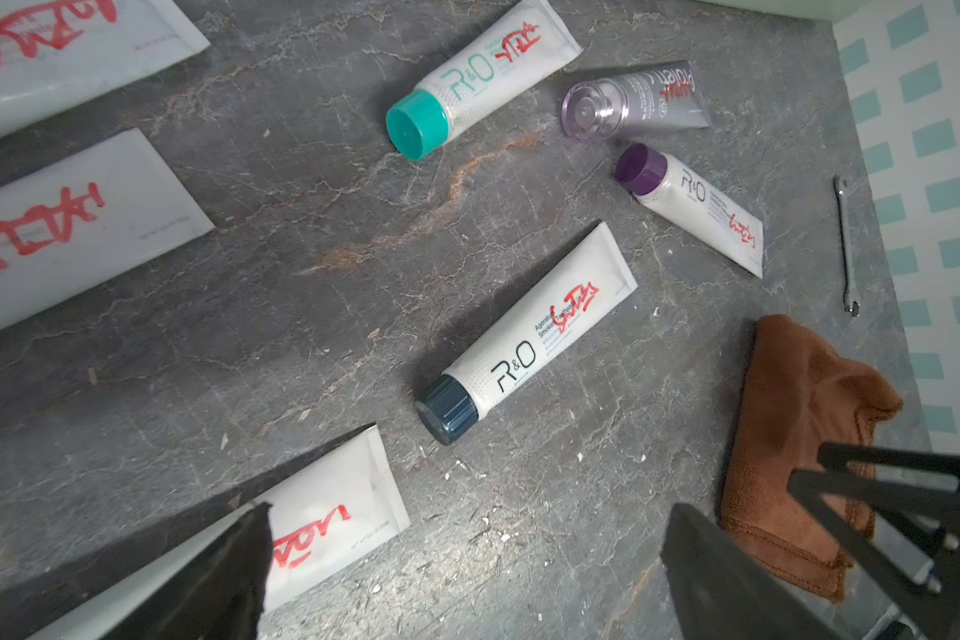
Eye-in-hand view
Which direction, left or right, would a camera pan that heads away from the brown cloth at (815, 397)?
Left
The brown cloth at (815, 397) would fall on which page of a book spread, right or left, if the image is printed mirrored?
Left
